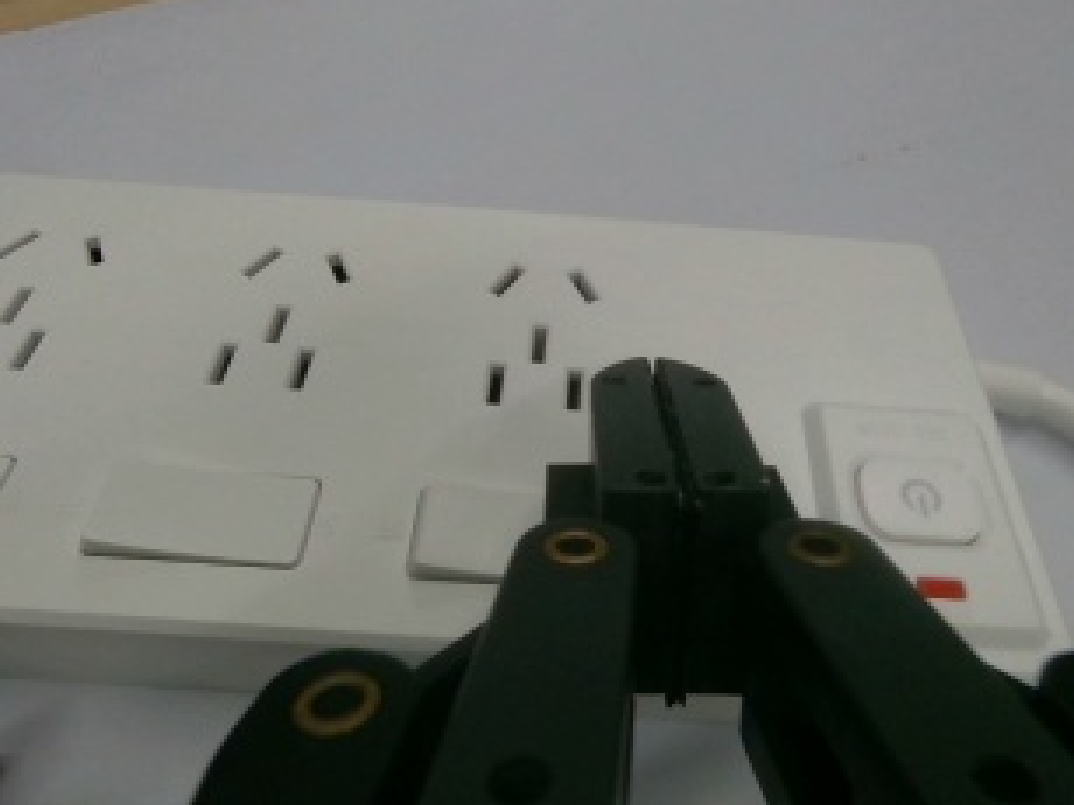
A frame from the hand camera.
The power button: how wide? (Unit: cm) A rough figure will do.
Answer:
around 2 centimetres
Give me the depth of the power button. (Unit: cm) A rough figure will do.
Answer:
around 11 centimetres
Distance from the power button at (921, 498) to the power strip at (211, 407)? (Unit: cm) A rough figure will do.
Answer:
around 11 centimetres
